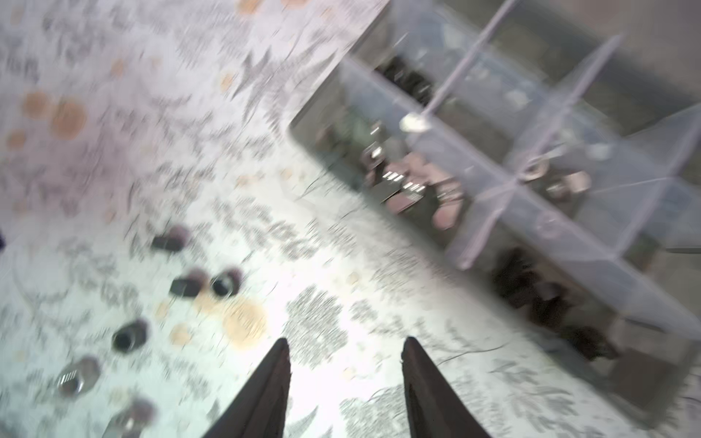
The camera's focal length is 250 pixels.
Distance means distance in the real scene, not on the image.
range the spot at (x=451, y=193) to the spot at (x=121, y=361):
313 millimeters
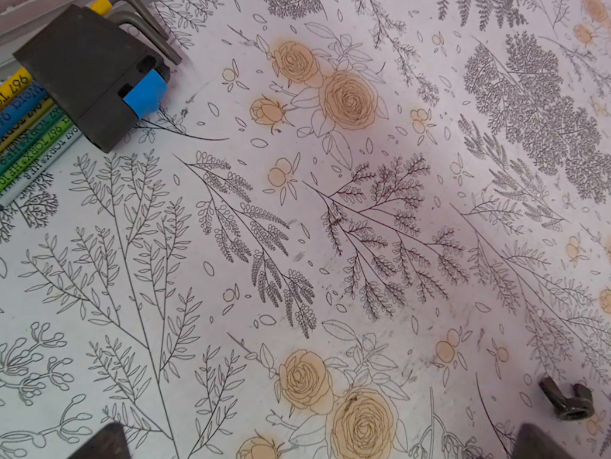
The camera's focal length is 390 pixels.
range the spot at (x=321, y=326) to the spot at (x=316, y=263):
33 millimeters
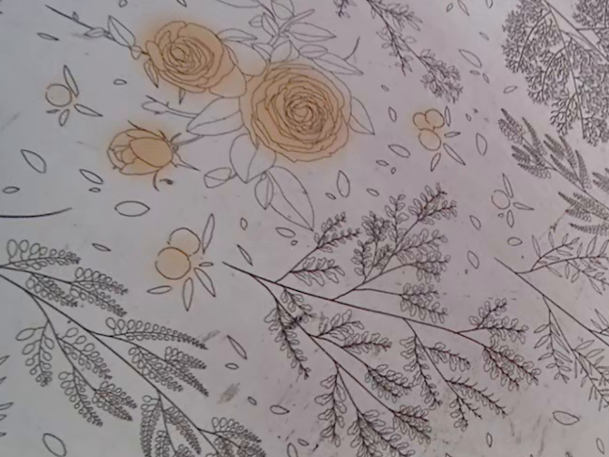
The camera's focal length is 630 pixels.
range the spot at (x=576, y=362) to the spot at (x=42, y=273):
188 millimeters
